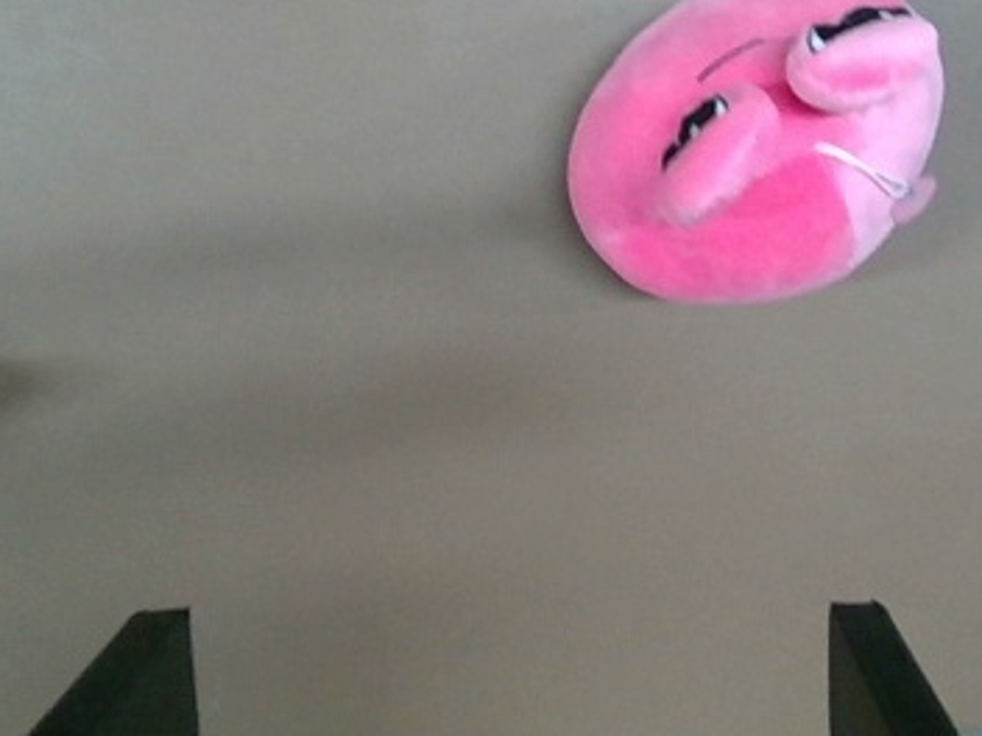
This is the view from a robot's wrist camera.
fingertips to the pink toy near [754, 140] along approach axis (mm) = 272
the pink toy near [754, 140] vertical displacement from end effector boresight, wrist camera (mm; positive means up) = +64
the pink toy near [754, 140] left/right of gripper = right
